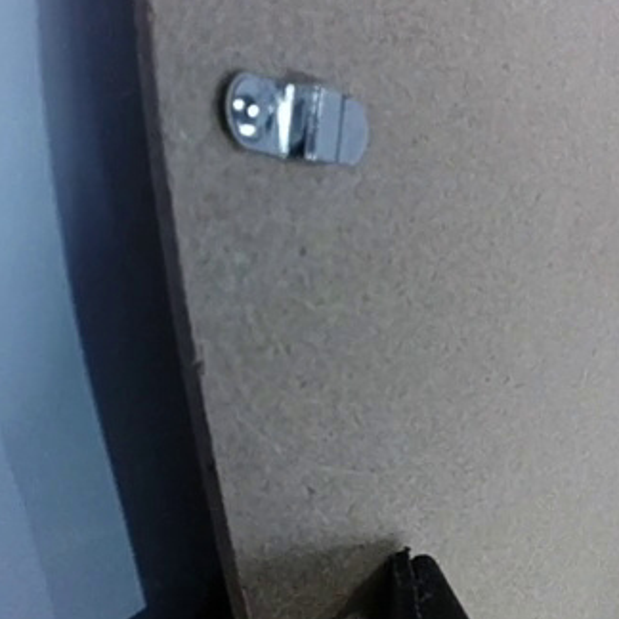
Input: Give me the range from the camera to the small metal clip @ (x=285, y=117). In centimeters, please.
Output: Looks like 8.5 cm.
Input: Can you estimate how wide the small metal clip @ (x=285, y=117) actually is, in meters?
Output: Something like 0.011 m.
